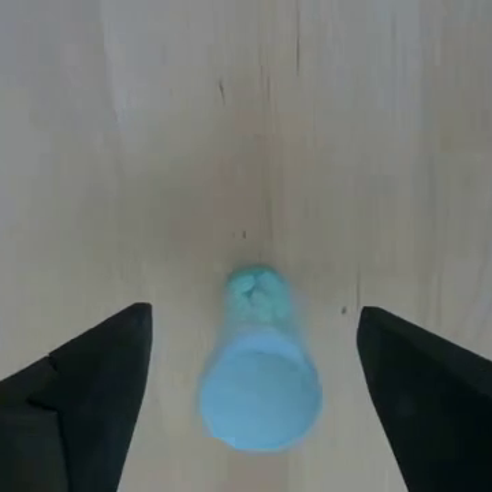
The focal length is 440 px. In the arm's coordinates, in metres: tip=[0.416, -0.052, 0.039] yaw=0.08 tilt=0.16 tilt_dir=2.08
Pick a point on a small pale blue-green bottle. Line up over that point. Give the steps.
Small pale blue-green bottle: at (257, 362)
Going straight down, the gripper lands at: (258, 327)
Error right in the image ~ -0.001 m
Error up in the image ~ 0.001 m
Image right, in the arm's axes = (cos(yaw), sin(yaw)) = (cos(0.08), sin(0.08)) = (0.997, 0.080)
Image up, in the arm's axes = (-sin(yaw), cos(yaw)) = (-0.080, 0.997)
Move = error right * image right + error up * image up = -0.001 * (0.997, 0.080) + 0.001 * (-0.080, 0.997) = (-0.001, 0.001) m
New position = tip + move = (0.416, -0.052) + (-0.001, 0.001) = (0.415, -0.051) m
Distance to move = sqrt((-0.001)**2 + 0.001**2) = 0.001 m
Already lined up (within 0.02 m)? 0.001 < 0.02, so yes
